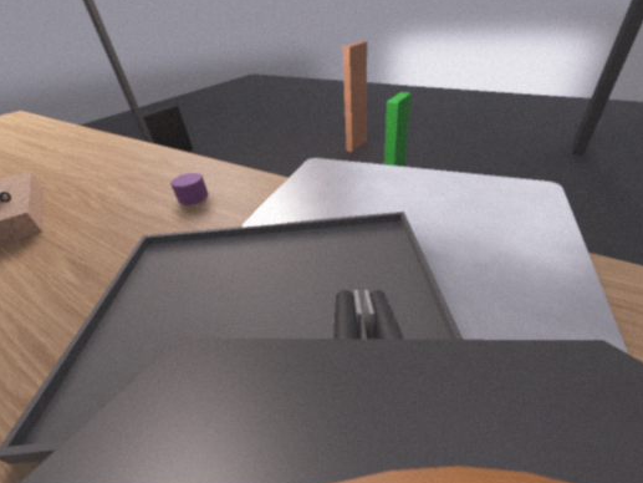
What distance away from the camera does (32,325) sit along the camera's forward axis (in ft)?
0.910

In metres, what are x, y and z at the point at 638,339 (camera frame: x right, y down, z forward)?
(0.226, 0.069, 0.214)

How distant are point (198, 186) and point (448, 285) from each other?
319mm

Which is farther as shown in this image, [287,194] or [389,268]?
[287,194]

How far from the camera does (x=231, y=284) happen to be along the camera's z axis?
0.288 m

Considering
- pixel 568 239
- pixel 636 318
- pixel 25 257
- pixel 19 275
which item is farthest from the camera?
pixel 25 257

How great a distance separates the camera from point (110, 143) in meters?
0.624

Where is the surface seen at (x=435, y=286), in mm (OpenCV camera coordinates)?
(93, 36, 251)

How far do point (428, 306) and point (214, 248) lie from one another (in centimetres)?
21.8

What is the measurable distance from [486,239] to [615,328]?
11.9 centimetres

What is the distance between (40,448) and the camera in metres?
0.187

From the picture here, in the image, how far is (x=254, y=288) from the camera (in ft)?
0.923

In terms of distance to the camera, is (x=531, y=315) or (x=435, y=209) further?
(x=435, y=209)

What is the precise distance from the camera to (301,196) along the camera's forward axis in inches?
15.99

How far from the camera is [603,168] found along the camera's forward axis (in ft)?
6.872

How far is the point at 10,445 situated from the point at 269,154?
2699 millimetres

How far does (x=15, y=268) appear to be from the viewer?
13.42 inches

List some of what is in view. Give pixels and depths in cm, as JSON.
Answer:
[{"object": "cylinder", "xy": [189, 188], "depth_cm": 39.9}, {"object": "tray", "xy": [228, 303], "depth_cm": 27.1}]
